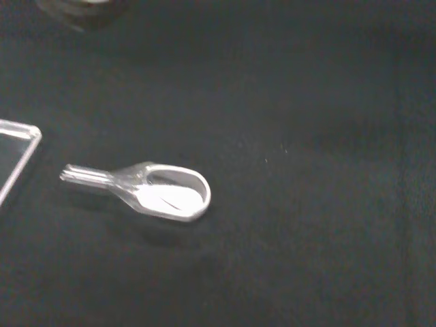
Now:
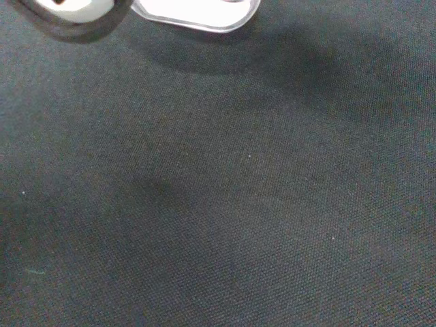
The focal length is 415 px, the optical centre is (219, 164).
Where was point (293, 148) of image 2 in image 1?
[233, 298]
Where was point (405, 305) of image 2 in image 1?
out of view
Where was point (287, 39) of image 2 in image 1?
[227, 222]
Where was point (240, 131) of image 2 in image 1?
[204, 289]
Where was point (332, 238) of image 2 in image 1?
out of view
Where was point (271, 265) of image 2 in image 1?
out of view
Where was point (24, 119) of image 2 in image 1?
[76, 289]
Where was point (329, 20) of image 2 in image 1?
[251, 207]
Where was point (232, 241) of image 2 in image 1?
out of view
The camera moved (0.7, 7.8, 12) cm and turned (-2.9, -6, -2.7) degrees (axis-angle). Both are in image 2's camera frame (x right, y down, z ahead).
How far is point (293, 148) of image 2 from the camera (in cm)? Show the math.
Same point in image 1: (233, 298)
Lens distortion: small
Corrected for the turn = (233, 298) rotated by (2.9, 6, 2.7) degrees = (270, 278)
Disparity in y = 278 - 148 = 130 px
Pixels from centre = 278 - 164 = 114 px
Depth = (focal length * move down - pixels from centre * move ahead) / disparity = (415 * 7.8 - 114 * 12) / 130 = (3237 - 1368) / 130 = 1869 / 130 = 14.4 cm
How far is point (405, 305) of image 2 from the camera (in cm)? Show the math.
Same point in image 1: out of view, so can't triangulate
Depth ~ 11.6 cm
